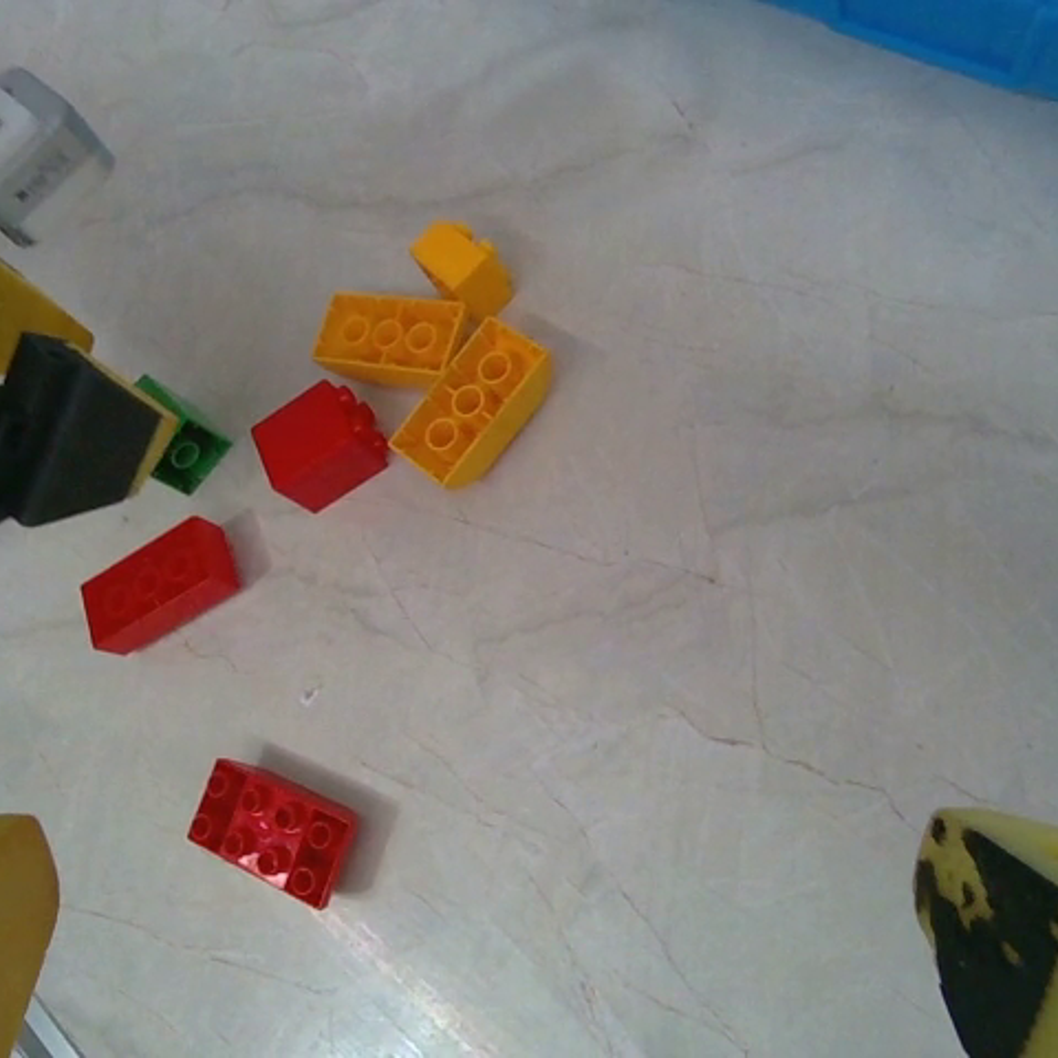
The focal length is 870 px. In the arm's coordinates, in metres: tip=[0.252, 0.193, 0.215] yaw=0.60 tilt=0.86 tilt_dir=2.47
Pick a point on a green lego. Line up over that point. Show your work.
Green lego: pixel (195, 452)
Going straight down, the gripper lands at: (696, 849)
Offset right in the image ≈ -0.197 m
Offset up in the image ≈ 0.167 m
Image right, in the arm's axes = (cos(yaw), sin(yaw)) = (cos(0.60), sin(0.60)) = (0.825, 0.565)
Image up, in the arm's axes = (-sin(yaw), cos(yaw)) = (-0.565, 0.825)
Move = offset right · image right + offset up · image up = -0.197 · (0.825, 0.565) + 0.167 · (-0.565, 0.825) = (-0.257, 0.026) m
Goal = tip + move = (0.252, 0.193) + (-0.257, 0.026) = (-0.005, 0.219) m
Distance to move = √((-0.257)² + 0.026²) = 0.258 m
Lined up before the move (within 0.02 m)? 0.258 ≥ 0.02, so no
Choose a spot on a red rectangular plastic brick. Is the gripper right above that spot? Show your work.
Red rectangular plastic brick: pixel (175, 578)
Going straight down, the gripper lands at: (696, 849)
Offset right in the image ≈ -0.197 m
Offset up in the image ≈ 0.107 m
Image right, in the arm's axes = (cos(yaw), sin(yaw)) = (cos(0.60), sin(0.60)) = (0.825, 0.565)
Image up, in the arm's axes = (-sin(yaw), cos(yaw)) = (-0.565, 0.825)
Move = offset right · image right + offset up · image up = -0.197 · (0.825, 0.565) + 0.107 · (-0.565, 0.825) = (-0.223, -0.023) m
Goal = tip + move = (0.252, 0.193) + (-0.223, -0.023) = (0.029, 0.170) m
Distance to move = √((-0.223)² + (-0.023)²) = 0.224 m
Lined up (within 0.02 m)? 0.224 ≥ 0.02, so no
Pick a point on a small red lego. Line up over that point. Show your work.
Small red lego: pixel (320, 446)
Going straight down, the gripper lands at: (696, 849)
Offset right in the image ≈ -0.124 m
Offset up in the image ≈ 0.148 m
Image right, in the arm's axes = (cos(yaw), sin(yaw)) = (cos(0.60), sin(0.60)) = (0.825, 0.565)
Image up, in the arm's axes = (-sin(yaw), cos(yaw)) = (-0.565, 0.825)
Move = offset right · image right + offset up · image up = -0.124 · (0.825, 0.565) + 0.148 · (-0.565, 0.825) = (-0.186, 0.052) m
Goal = tip + move = (0.252, 0.193) + (-0.186, 0.052) = (0.066, 0.245) m
Distance to move = √((-0.186)² + 0.052²) = 0.193 m
Lined up before the move (within 0.02 m)? 0.193 ≥ 0.02, so no
